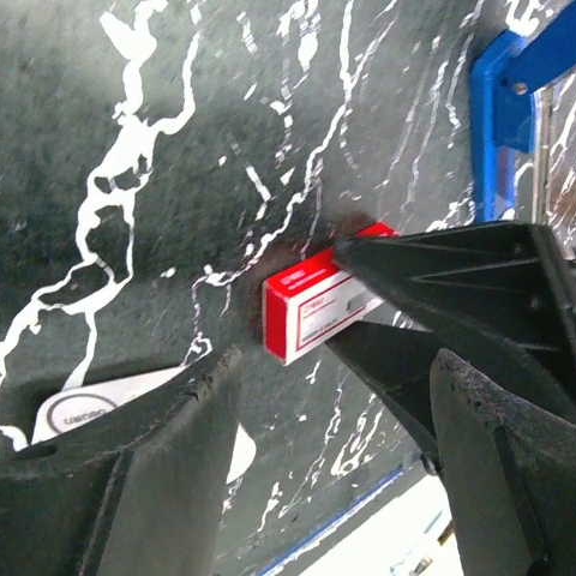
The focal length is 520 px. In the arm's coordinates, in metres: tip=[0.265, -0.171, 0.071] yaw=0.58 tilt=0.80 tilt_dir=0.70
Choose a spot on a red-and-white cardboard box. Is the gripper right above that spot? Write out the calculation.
Red-and-white cardboard box: at (318, 299)
Going straight down, the gripper lands at: (214, 260)
Gap right in the image ≈ 0.033 m
Gap up in the image ≈ -0.032 m
Image right, in the arm's axes = (cos(yaw), sin(yaw)) = (cos(0.58), sin(0.58)) = (0.836, 0.548)
Image up, in the arm's axes = (-sin(yaw), cos(yaw)) = (-0.548, 0.836)
Move = gap right × image right + gap up × image up = 0.033 × (0.836, 0.548) + (-0.032) × (-0.548, 0.836) = (0.045, -0.009) m
Goal = tip + move = (0.265, -0.171) + (0.045, -0.009) = (0.310, -0.180) m
Length of the move = √(0.045² + (-0.009)²) = 0.046 m
Lined up (within 0.02 m)? 0.046 ≥ 0.02, so no
